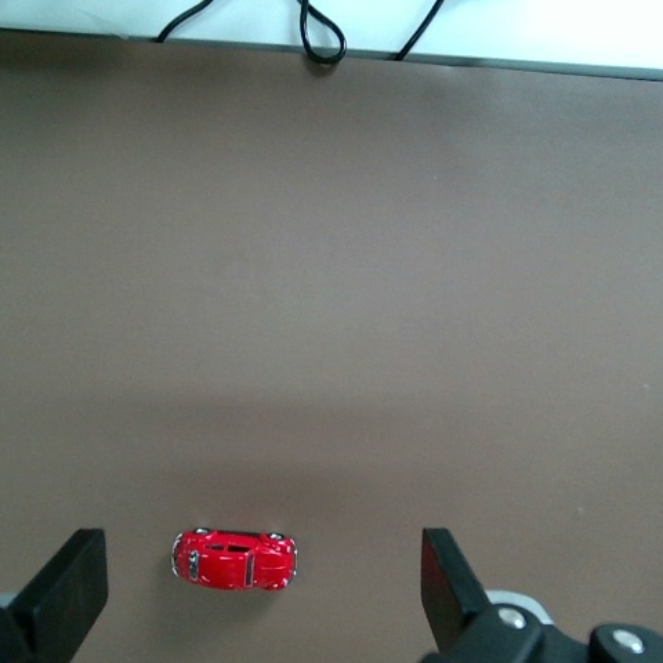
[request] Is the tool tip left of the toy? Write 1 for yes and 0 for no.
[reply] 0
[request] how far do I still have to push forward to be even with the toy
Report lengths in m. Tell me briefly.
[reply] Roughly 0.285 m ahead of the tips.
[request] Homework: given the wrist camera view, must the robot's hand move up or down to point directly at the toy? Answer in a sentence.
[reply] Shift down, then it points at the toy.
